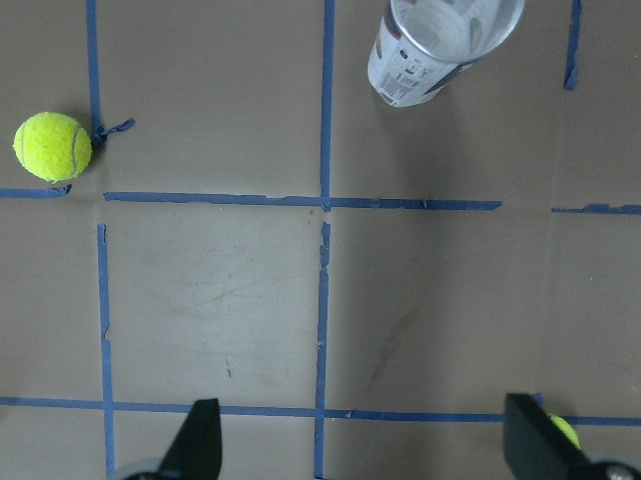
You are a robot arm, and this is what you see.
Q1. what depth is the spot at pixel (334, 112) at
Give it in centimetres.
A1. 47.5 cm

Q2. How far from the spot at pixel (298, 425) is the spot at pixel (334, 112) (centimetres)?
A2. 34.9 cm

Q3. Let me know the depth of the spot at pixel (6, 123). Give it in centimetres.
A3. 48.2 cm

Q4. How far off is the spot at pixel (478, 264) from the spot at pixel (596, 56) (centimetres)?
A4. 23.9 cm

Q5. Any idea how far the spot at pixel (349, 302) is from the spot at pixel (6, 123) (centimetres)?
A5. 40.7 cm

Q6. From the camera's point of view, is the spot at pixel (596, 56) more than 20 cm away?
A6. Yes

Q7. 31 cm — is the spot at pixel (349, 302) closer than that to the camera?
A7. No

